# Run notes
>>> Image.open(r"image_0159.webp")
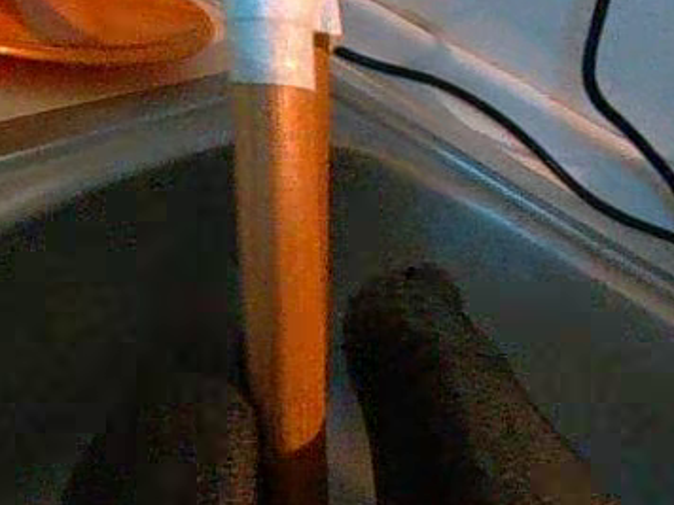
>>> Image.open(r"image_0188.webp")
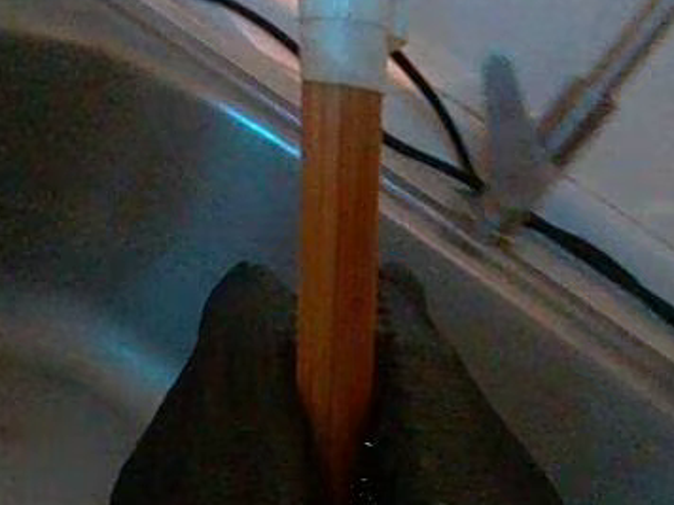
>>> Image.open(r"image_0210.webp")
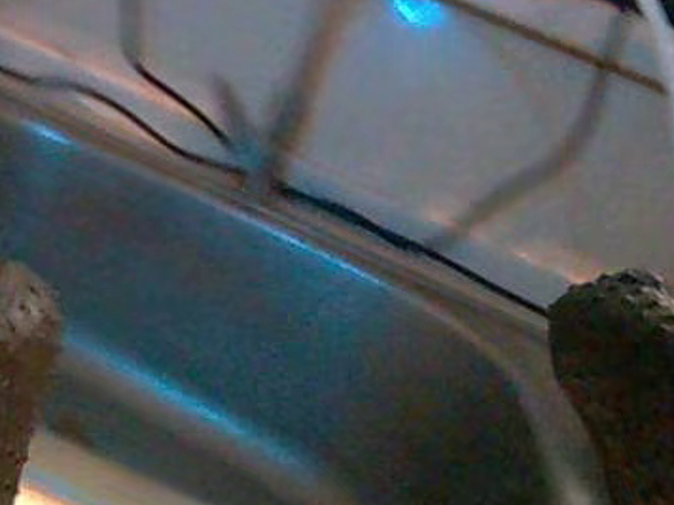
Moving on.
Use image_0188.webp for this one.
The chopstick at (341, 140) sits 7.1 cm from the camera.
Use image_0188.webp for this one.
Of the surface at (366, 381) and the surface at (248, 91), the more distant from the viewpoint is the surface at (248, 91).
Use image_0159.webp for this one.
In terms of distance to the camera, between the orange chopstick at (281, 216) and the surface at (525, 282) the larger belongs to the surface at (525, 282).
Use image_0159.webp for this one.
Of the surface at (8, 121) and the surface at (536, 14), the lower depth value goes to the surface at (8, 121).
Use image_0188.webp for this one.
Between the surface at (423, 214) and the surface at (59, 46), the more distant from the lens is the surface at (423, 214).
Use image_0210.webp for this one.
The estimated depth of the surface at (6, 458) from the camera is 7.8 cm.
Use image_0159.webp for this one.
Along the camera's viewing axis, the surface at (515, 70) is 45.2 cm out.
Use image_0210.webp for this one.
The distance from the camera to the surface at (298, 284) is 56.1 cm.
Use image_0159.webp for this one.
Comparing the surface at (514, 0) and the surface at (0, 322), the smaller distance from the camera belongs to the surface at (0, 322).
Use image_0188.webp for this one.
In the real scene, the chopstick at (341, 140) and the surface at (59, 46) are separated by 29.2 cm, point to point.
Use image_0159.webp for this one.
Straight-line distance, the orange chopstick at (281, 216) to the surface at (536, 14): 40.3 cm.
